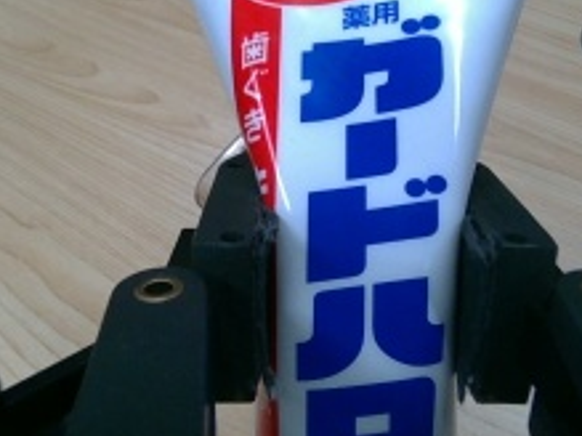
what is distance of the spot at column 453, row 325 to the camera 8.6 cm, roughly.
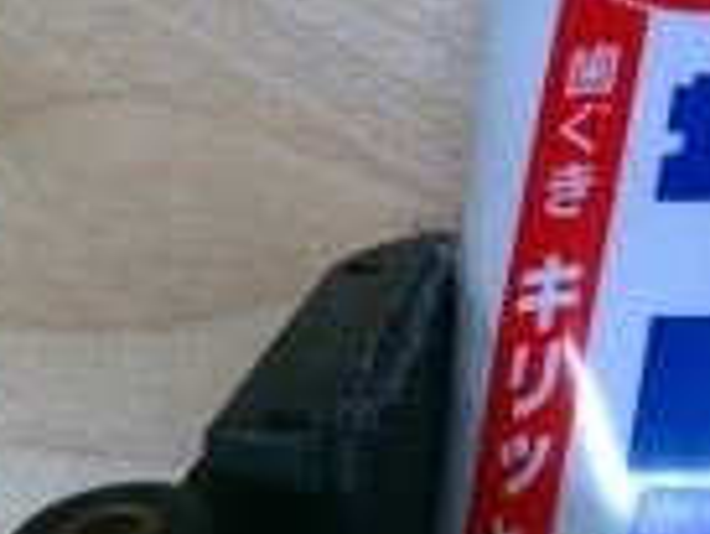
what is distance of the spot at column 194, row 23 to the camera 12.3 cm, roughly.
